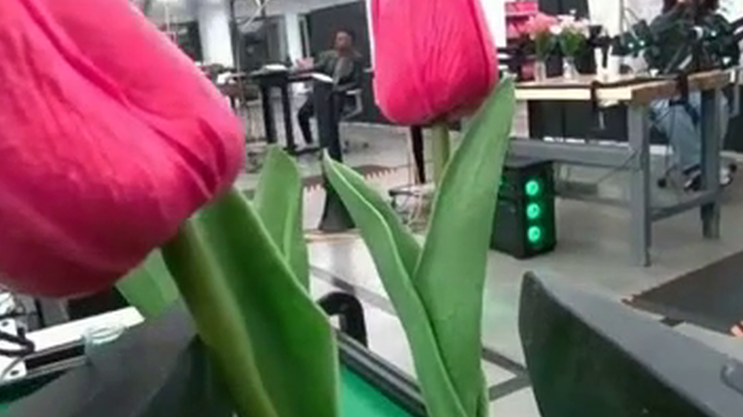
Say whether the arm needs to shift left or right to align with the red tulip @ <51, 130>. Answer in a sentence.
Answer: With respect to the fingers, the red tulip @ <51, 130> is located on the left.
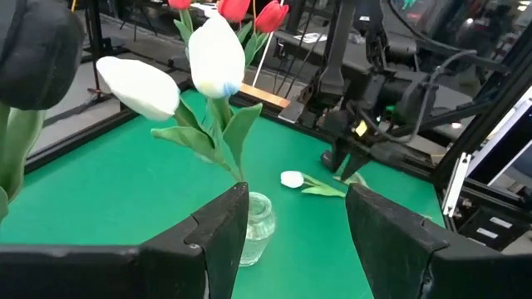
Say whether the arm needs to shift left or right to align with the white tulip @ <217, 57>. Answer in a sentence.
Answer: With respect to the fingers, the white tulip @ <217, 57> is located on the left.
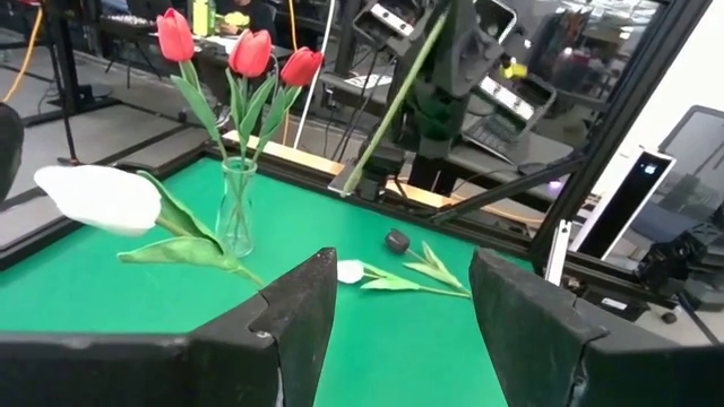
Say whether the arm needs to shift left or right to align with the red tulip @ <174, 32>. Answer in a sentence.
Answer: With respect to the fingers, the red tulip @ <174, 32> is located on the left.
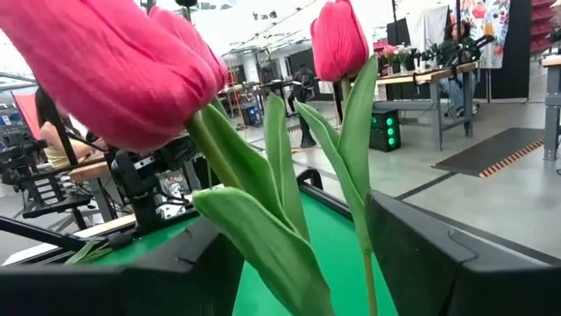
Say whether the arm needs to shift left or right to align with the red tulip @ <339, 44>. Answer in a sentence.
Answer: With respect to the fingers, the red tulip @ <339, 44> is located on the right.
